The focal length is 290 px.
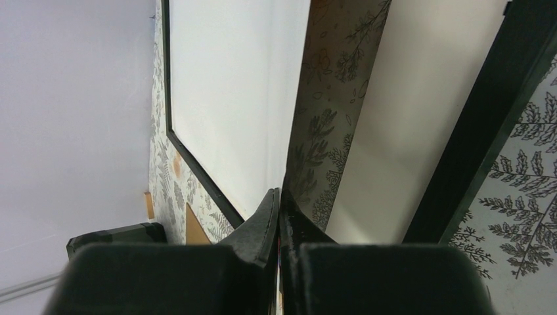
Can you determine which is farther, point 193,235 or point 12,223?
point 12,223

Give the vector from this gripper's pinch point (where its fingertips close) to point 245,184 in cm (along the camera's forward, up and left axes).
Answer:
(15.0, -0.6, 3.7)

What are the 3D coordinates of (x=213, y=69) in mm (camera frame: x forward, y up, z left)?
(319, 103, 77)

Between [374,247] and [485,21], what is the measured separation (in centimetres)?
12.3

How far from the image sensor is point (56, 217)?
705 millimetres

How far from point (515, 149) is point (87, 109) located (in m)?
0.649

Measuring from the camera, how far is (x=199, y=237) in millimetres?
471

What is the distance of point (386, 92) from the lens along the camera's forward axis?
0.151 meters

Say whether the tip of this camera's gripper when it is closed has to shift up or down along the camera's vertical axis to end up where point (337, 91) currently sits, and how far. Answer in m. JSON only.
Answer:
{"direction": "up", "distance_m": 0.062}

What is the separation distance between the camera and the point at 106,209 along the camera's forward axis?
0.781 meters

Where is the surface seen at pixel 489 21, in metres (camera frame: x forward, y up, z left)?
(0.110, 0.054, -0.081)

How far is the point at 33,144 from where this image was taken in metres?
0.543

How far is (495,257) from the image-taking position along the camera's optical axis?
12.1 cm

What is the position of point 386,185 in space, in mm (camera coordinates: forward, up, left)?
(158, -14, -59)

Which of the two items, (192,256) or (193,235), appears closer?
(192,256)

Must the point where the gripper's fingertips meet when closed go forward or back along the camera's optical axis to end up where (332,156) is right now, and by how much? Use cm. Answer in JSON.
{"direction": "forward", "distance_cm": 4.2}

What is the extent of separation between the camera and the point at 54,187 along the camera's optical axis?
63.7cm

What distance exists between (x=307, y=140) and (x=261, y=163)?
2.86 inches

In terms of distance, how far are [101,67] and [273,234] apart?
0.560m

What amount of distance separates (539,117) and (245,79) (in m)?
0.216

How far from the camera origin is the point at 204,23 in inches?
12.62

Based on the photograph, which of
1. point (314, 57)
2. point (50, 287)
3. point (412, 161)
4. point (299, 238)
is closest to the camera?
point (299, 238)

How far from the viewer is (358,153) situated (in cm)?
17.3

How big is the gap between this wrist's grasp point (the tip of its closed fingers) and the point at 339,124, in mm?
65

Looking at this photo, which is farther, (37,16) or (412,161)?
(37,16)

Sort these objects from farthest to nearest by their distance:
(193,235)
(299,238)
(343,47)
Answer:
(193,235), (343,47), (299,238)

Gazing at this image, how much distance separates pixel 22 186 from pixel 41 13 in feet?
1.248
